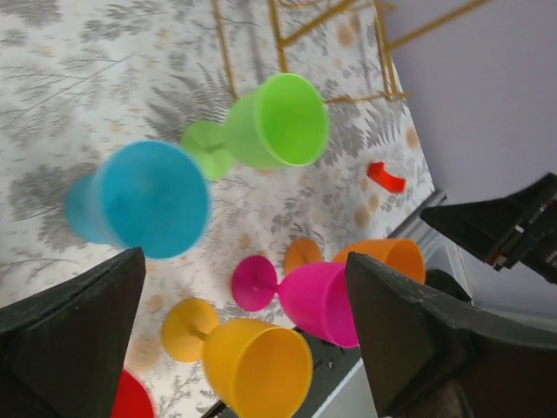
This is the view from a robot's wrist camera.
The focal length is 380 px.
Estimate the camera's range to the spot at pixel (x=531, y=112). No need to be exact. Use a full sentence. -> As far as I can tell, the spot at pixel (x=531, y=112) is 64 centimeters from the camera.
Where along the depth axis is the spot at pixel (x=500, y=131), counting from the camera? No need to be exact. Use a full sentence. -> Measured from the camera, the spot at pixel (x=500, y=131) is 69 centimeters away.
I want to know how far the spot at pixel (x=379, y=320) is from the camera. No need to be exact. Use a full sentence. -> The spot at pixel (x=379, y=320) appears at a camera distance of 11 centimeters.
How far back from the lens is the spot at pixel (x=227, y=248)? No need to be exact. Use a full sentence. -> Relative to the camera, the spot at pixel (x=227, y=248) sits at a depth of 48 centimeters.
Tell me how far into the scene the spot at pixel (x=477, y=106) sits, measured from the camera. No need to be exact. Use a full sentence. -> Relative to the camera, the spot at pixel (x=477, y=106) sits at a depth of 69 centimeters.
What's the spatial distance between the spot at pixel (x=106, y=314) and the spot at pixel (x=531, y=112)? No need to be exact. Reply in plain English. -> Straight-line distance, the spot at pixel (x=106, y=314) to the spot at pixel (x=531, y=112): 73 centimeters.
